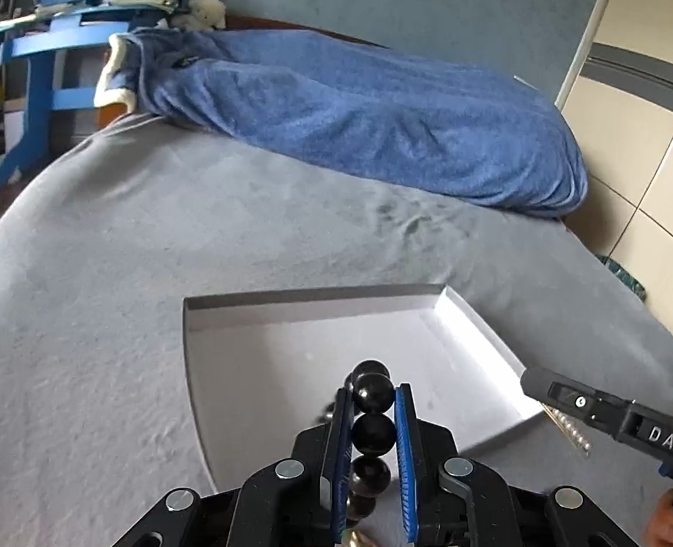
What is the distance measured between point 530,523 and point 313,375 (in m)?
0.249

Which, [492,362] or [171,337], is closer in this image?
[171,337]

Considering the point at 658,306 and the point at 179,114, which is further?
the point at 658,306

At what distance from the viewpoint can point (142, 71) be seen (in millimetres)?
659

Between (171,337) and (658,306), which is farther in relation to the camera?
(658,306)

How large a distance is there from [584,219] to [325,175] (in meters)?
1.370

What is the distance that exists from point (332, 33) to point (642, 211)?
1.522 metres

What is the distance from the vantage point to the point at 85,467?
0.169 m

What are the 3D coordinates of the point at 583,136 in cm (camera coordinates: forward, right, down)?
(144.9, 123.4, -75.3)

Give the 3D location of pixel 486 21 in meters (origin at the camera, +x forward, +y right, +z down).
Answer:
(1.339, 0.676, -1.259)

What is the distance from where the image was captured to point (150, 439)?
0.205 metres

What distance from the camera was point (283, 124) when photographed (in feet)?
2.640

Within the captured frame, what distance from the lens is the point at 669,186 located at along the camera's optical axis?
3.134ft

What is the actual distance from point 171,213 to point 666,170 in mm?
1676

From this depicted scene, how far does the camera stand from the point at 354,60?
3.083 ft

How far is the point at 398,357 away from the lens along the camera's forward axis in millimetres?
333

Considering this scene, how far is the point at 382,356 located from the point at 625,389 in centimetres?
38.3

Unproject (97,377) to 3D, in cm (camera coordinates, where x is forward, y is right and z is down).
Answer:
(22.8, -18.9, 7.4)

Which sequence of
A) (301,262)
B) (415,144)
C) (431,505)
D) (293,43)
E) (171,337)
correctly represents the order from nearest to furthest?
1. (431,505)
2. (171,337)
3. (301,262)
4. (415,144)
5. (293,43)

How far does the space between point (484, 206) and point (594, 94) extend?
129.3 centimetres

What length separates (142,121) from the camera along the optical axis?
664mm

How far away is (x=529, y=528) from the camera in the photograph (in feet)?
0.171

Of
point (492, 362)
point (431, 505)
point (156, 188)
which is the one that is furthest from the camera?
point (156, 188)
